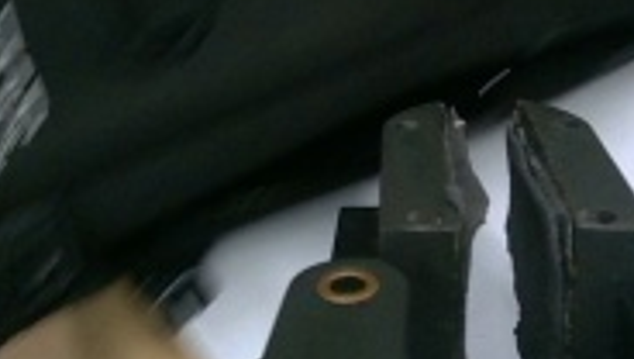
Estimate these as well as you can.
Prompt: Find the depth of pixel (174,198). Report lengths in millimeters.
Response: 161 millimeters

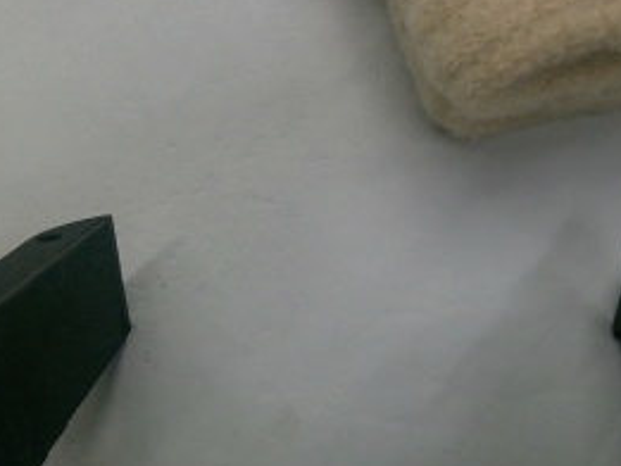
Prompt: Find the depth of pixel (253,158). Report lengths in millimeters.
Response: 114 millimeters

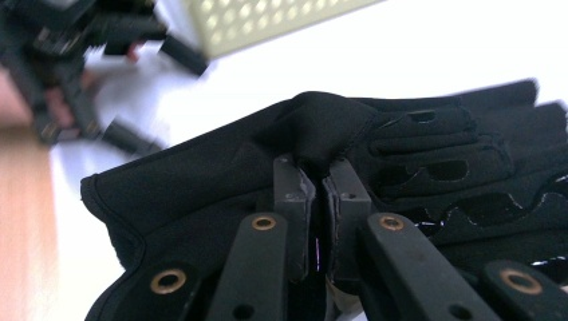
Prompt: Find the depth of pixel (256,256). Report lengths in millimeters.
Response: 61 millimeters

